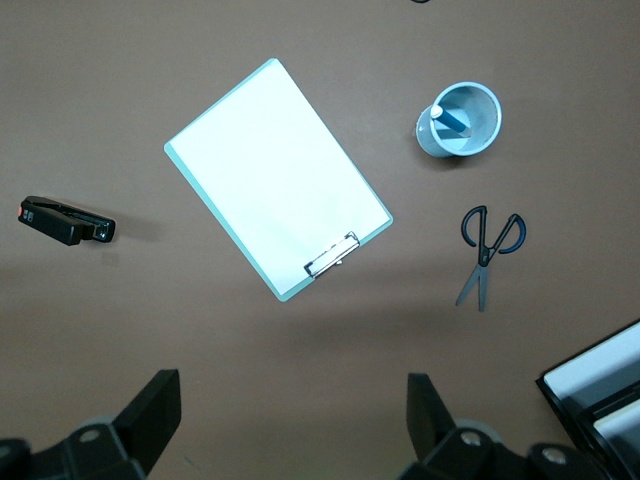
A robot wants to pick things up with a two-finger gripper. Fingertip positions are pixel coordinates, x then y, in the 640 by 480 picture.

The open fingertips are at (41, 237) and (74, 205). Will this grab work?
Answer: Yes

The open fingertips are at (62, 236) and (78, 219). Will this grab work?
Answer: No

